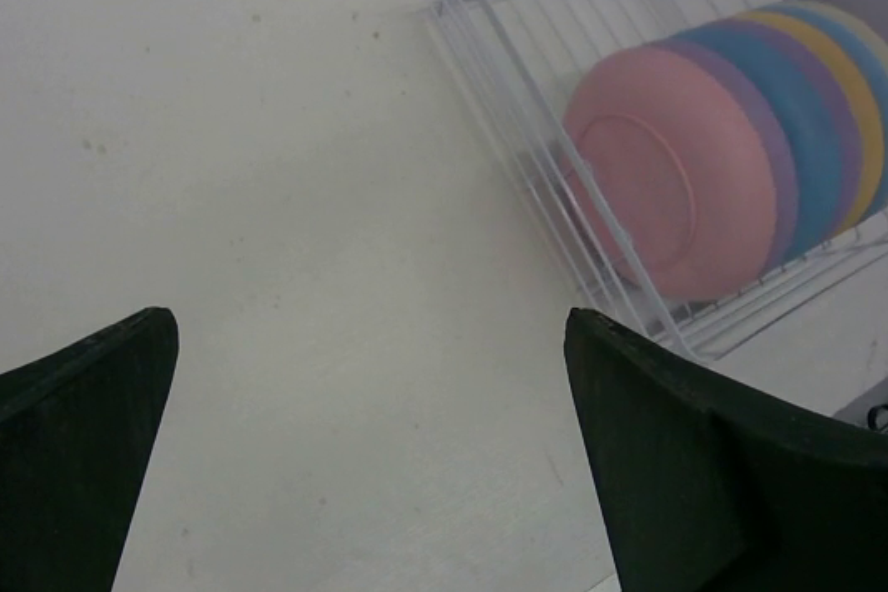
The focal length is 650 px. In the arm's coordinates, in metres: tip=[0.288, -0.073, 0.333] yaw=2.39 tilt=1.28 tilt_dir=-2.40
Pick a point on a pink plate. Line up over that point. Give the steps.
Pink plate: pixel (672, 148)
Going straight down, the gripper lands at: (264, 450)
Error right in the image ≈ 0.237 m
Error up in the image ≈ 0.179 m
Image right, in the arm's axes = (cos(yaw), sin(yaw)) = (cos(2.39), sin(2.39)) = (-0.731, 0.683)
Image up, in the arm's axes = (-sin(yaw), cos(yaw)) = (-0.683, -0.731)
Move = error right × image right + error up × image up = 0.237 × (-0.731, 0.683) + 0.179 × (-0.683, -0.731) = (-0.296, 0.031) m
Goal = tip + move = (0.288, -0.073) + (-0.296, 0.031) = (-0.008, -0.042) m
Distance to move = √((-0.296)² + 0.031²) = 0.298 m
Lined up before the move (within 0.02 m)? 0.298 ≥ 0.02, so no
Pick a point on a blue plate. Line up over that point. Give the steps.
Blue plate: pixel (797, 107)
Going straight down, the gripper lands at: (264, 450)
Error right in the image ≈ 0.308 m
Error up in the image ≈ 0.199 m
Image right, in the arm's axes = (cos(yaw), sin(yaw)) = (cos(2.39), sin(2.39)) = (-0.731, 0.683)
Image up, in the arm's axes = (-sin(yaw), cos(yaw)) = (-0.683, -0.731)
Move = error right × image right + error up × image up = 0.308 × (-0.731, 0.683) + 0.199 × (-0.683, -0.731) = (-0.361, 0.065) m
Goal = tip + move = (0.288, -0.073) + (-0.361, 0.065) = (-0.073, -0.008) m
Distance to move = √((-0.361)² + 0.065²) = 0.367 m
Lined up before the move (within 0.02 m)? 0.367 ≥ 0.02, so no
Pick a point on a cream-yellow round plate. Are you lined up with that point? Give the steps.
Cream-yellow round plate: pixel (818, 42)
Going straight down, the gripper lands at: (264, 450)
Error right in the image ≈ 0.341 m
Error up in the image ≈ 0.257 m
Image right, in the arm's axes = (cos(yaw), sin(yaw)) = (cos(2.39), sin(2.39)) = (-0.731, 0.683)
Image up, in the arm's axes = (-sin(yaw), cos(yaw)) = (-0.683, -0.731)
Move = error right × image right + error up × image up = 0.341 × (-0.731, 0.683) + 0.257 × (-0.683, -0.731) = (-0.425, 0.045) m
Goal = tip + move = (0.288, -0.073) + (-0.425, 0.045) = (-0.137, -0.028) m
Distance to move = √((-0.425)² + 0.045²) = 0.427 m
Lined up (within 0.02 m)? 0.427 ≥ 0.02, so no
